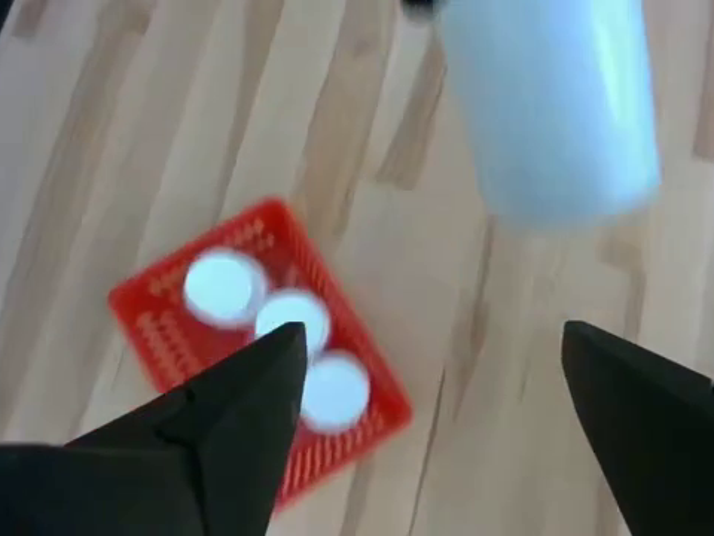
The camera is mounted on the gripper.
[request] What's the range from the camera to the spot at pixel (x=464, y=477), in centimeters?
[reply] 32
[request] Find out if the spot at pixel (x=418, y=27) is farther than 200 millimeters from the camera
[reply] Yes.
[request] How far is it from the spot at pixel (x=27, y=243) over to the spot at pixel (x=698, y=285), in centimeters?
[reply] 47
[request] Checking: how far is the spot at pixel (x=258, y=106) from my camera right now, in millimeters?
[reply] 357
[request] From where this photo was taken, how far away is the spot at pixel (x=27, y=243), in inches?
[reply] 14
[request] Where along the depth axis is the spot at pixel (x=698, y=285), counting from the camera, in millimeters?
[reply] 331
